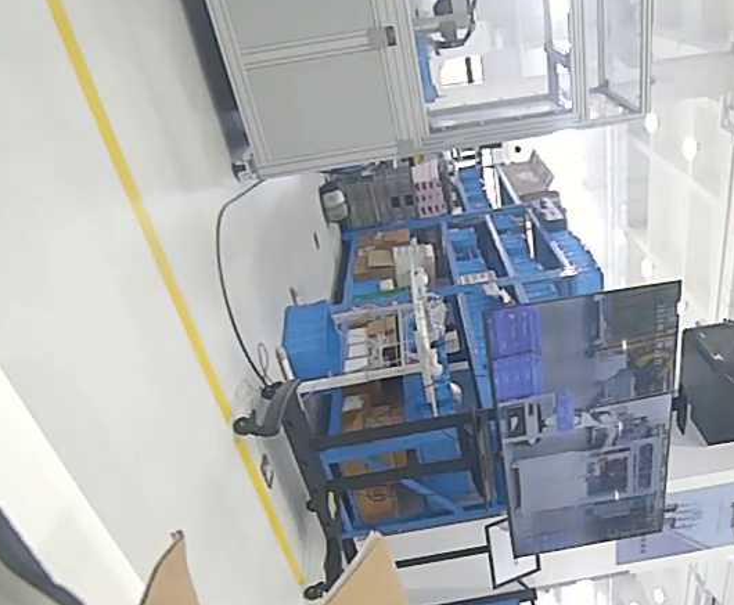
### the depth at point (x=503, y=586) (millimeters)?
3462 millimeters

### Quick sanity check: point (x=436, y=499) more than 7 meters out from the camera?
no

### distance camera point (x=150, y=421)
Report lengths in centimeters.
206 centimeters

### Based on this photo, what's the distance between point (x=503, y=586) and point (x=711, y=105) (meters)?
7.04 meters

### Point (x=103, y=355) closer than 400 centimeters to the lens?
yes

